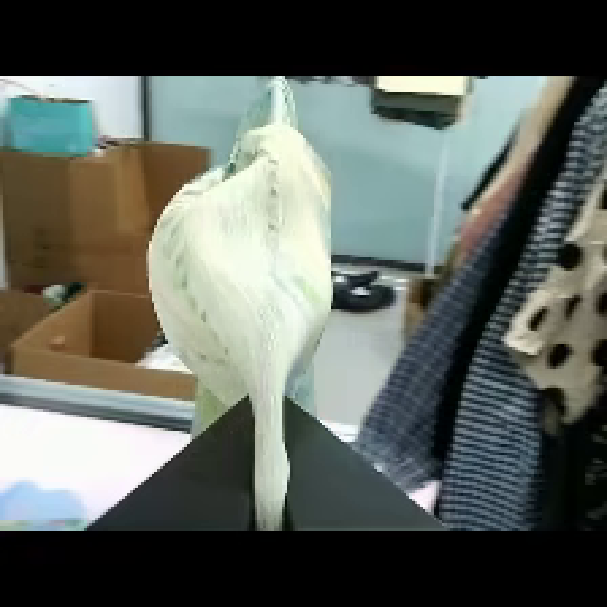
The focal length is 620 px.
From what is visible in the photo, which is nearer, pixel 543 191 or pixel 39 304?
pixel 543 191

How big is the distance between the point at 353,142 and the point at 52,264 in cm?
294.8

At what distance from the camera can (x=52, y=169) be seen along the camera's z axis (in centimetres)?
167.4

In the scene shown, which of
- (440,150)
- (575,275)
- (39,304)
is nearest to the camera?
(575,275)

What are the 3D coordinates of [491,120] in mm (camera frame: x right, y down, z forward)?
(1428, -1353, 3899)

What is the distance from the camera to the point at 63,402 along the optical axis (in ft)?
3.132

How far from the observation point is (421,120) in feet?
13.391

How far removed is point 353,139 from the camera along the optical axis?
417.5 cm

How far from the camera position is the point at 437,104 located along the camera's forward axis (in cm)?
400.3

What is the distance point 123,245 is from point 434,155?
9.525 ft

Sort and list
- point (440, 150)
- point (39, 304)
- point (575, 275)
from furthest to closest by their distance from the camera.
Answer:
point (440, 150) > point (39, 304) > point (575, 275)

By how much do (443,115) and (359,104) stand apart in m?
0.547

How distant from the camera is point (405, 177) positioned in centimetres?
413.8

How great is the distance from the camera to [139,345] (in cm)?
145.2

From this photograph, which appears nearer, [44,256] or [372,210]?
[44,256]

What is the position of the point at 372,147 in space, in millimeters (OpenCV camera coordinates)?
(726, -1261, 4147)

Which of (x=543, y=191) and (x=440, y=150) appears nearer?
(x=543, y=191)

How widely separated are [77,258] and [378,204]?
290.3 centimetres

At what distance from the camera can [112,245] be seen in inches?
68.65

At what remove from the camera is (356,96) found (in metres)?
4.105

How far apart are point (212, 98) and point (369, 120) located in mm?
1050

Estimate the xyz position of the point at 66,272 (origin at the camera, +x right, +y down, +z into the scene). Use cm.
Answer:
(-55.4, -18.0, 174.4)

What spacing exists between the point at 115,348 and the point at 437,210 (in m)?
3.179
